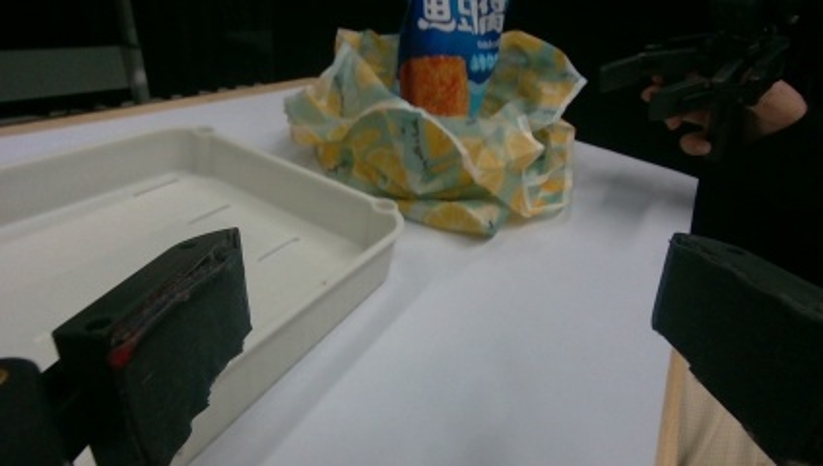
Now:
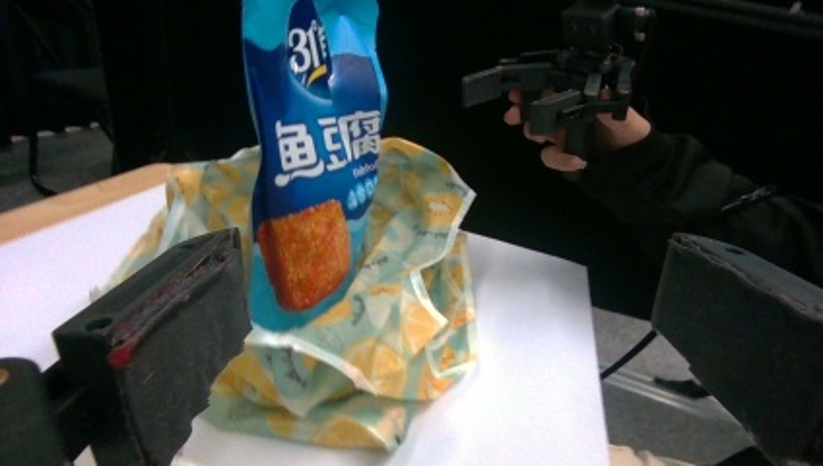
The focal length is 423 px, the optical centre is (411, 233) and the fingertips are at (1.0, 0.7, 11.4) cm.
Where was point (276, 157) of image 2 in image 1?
[420, 4]
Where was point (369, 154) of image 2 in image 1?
[493, 32]
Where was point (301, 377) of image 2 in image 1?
[423, 157]
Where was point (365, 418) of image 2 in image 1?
[467, 204]
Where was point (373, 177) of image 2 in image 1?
[494, 54]
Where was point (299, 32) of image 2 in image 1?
out of view
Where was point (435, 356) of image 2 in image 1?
[530, 192]
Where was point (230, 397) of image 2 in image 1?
[364, 185]
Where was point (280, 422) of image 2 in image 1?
[402, 204]
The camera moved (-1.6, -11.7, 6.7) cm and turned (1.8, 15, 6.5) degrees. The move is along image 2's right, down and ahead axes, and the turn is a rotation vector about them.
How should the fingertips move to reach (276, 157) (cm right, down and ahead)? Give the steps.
Match in image 1: (420, 4)
Lens distortion: small
Without the rotation = (420, 4) rotated by (-1.8, -15, -6.5) degrees = (282, 20)
Disparity in y = 20 - 157 = -137 px
Pixels from centre = 20 - 233 = -213 px
Depth = (focal length * move down - pixels from centre * move ahead) / disparity = (423 * (-11.7) - (-213) * 6.7) / (-137) = (-4949.1 - (-1427.1)) / (-137) = -3522 / (-137) = 25.7 cm
Right of the camera = (x - centre x) * depth / focal length = (276 - 411) * 25.7 / 423 = -8.2 cm
Down from the camera = (y - centre y) * depth / focal length = (157 - 233) * 25.7 / 423 = -4.6 cm
From the fingertips = (right, down, depth) - fingertips = (-8.2, -4.6, 25.7) - (1.0, 0.7, 11.4) = (-9.2, -5.3, 14.3) cm
Between the fingers? no
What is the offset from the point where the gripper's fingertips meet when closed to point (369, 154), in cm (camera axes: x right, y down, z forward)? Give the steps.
Match in image 1: (493, 32)
Lens distortion: small
Without the rotation = (493, 32) rotated by (-1.8, -15, -6.5) degrees = (359, 48)
Disparity in y = 48 - 154 = -106 px
Pixels from centre = 48 - 233 = -185 px
Depth = (focal length * move down - pixels from centre * move ahead) / disparity = (423 * (-11.7) - (-185) * 6.7) / (-106) = (-4949.1 - (-1239.5)) / (-106) = -3709.6 / (-106) = 35.0 cm
Right of the camera = (x - centre x) * depth / focal length = (369 - 411) * 35.0 / 423 = -3.5 cm
Down from the camera = (y - centre y) * depth / focal length = (154 - 233) * 35.0 / 423 = -6.5 cm
From the fingertips = (right, down, depth) - fingertips = (-3.5, -6.5, 35.0) - (1.0, 0.7, 11.4) = (-4.5, -7.2, 23.6) cm
Between the fingers? no
